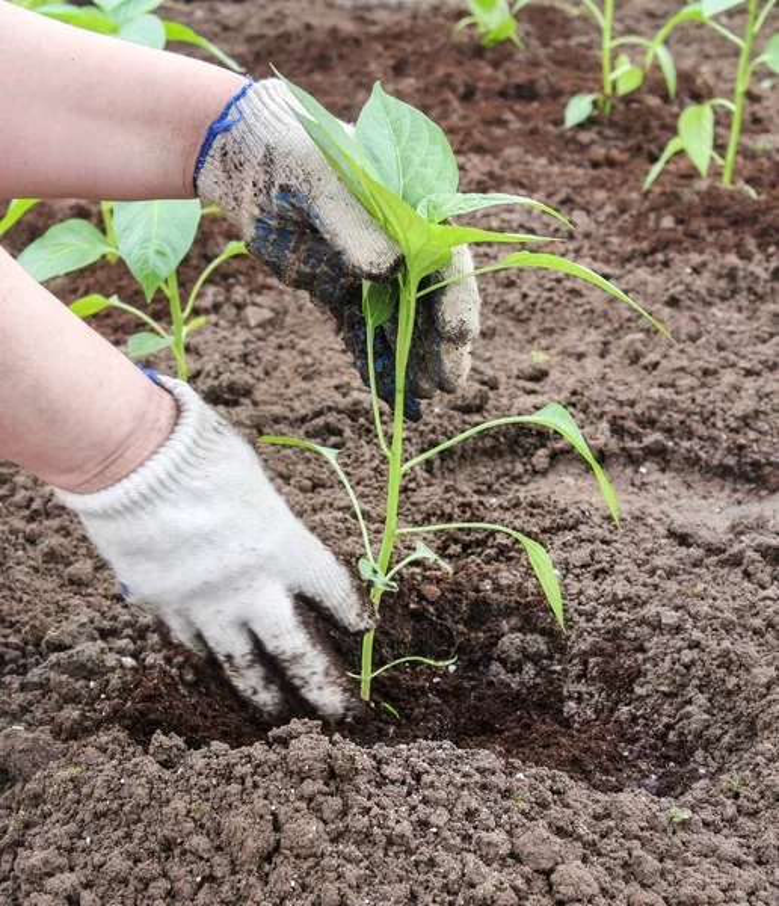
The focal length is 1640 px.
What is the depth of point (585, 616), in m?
1.08
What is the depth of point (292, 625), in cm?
97.6
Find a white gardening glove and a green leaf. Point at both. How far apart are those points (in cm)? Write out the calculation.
White gardening glove: pixel (227, 562), depth ~ 94.7 cm
Green leaf: pixel (541, 420), depth ~ 94.9 cm
Offset in the image plane ~ 19.9 cm
Depth offset = 94.9 - 94.7 = 0.2 cm
Total distance = sqrt(offset in the image plane**2 + depth offset**2) = sqrt(19.9**2 + 0.2**2) = 19.9 cm
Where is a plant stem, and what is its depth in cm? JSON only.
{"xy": [393, 464], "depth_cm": 95.5}
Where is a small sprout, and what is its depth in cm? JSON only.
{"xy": [145, 263], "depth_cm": 105.6}
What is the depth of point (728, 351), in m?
1.32
